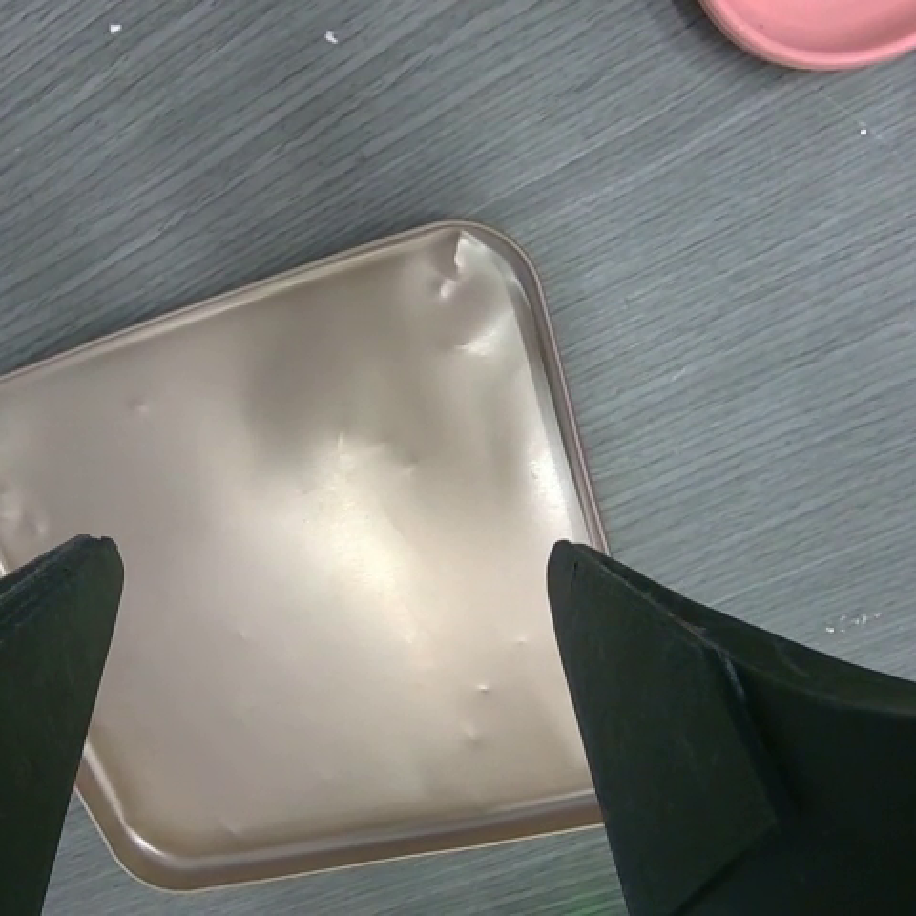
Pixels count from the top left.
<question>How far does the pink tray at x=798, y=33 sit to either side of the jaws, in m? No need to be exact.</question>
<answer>0.10m to the right.</answer>
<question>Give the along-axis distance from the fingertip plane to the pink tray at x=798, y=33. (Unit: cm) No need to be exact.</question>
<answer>The pink tray at x=798, y=33 is 10cm ahead.</answer>
